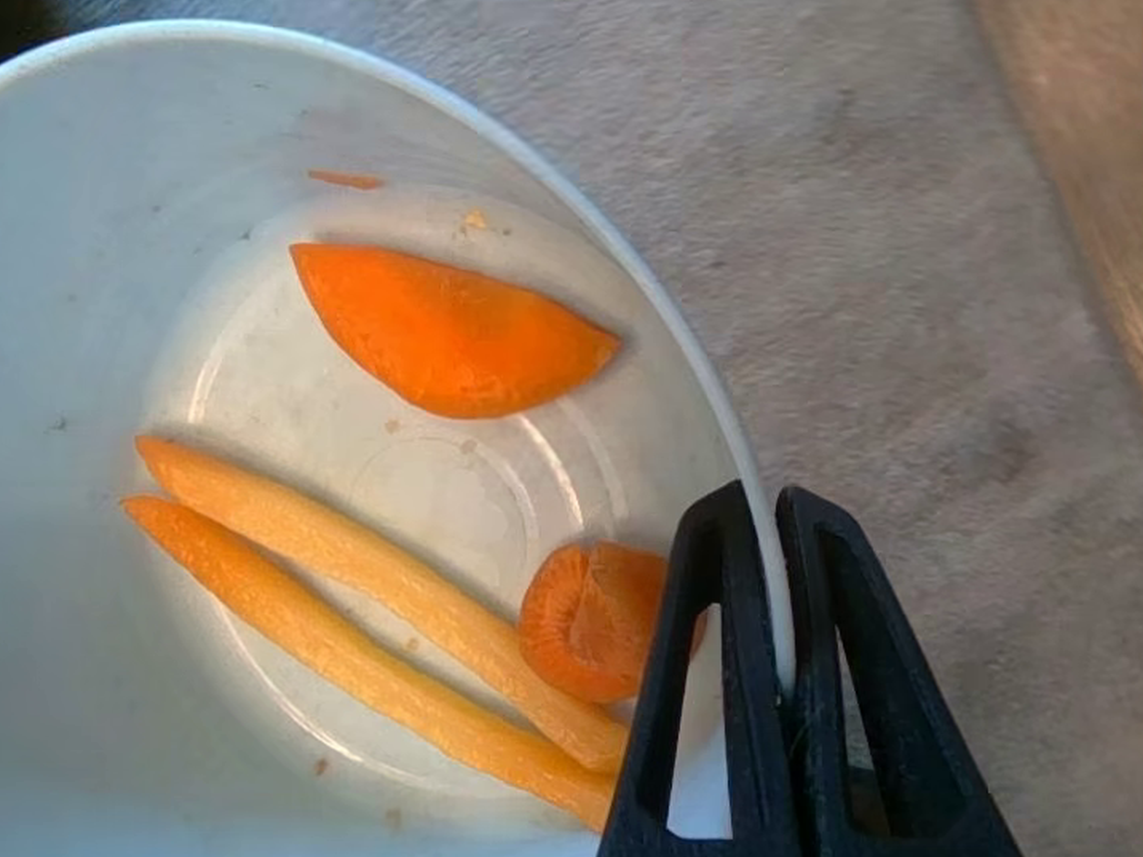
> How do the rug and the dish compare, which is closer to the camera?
From the camera's viewpoint, the closer of the rug and the dish is the dish.
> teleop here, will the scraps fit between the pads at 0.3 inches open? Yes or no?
no
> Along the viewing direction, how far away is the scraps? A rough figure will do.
As far as I can tell, the scraps are 5 inches from the camera.
